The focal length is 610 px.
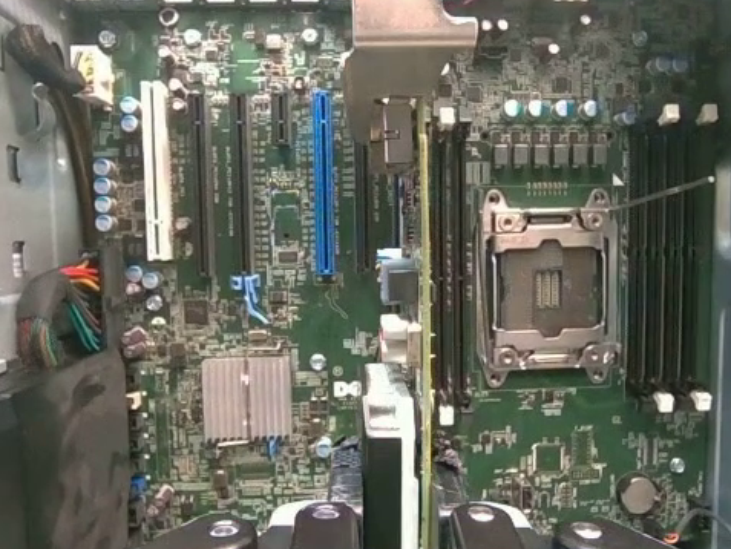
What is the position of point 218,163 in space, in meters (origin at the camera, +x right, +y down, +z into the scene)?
(-0.074, -0.056, 0.304)

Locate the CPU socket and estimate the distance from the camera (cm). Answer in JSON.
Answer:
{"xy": [540, 282], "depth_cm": 31.5}

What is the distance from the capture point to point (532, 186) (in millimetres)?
314

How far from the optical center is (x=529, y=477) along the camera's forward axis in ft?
1.063

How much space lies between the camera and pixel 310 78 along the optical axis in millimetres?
305

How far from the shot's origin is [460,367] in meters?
0.314

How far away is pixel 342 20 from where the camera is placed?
0.998 feet

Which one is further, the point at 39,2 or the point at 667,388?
the point at 667,388

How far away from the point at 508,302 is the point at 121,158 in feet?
0.686

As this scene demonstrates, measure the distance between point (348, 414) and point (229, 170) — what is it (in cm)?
14.0

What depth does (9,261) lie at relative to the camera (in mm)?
237

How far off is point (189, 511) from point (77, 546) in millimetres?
86

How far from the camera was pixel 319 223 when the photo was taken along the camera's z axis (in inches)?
11.73

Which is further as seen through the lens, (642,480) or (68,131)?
(642,480)

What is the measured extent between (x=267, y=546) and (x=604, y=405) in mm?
268

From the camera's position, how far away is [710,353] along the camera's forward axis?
12.68 inches

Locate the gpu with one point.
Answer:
(403,368)

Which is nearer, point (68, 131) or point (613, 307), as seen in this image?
point (68, 131)

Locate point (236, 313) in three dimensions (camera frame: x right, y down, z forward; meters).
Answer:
(-0.066, 0.020, 0.309)
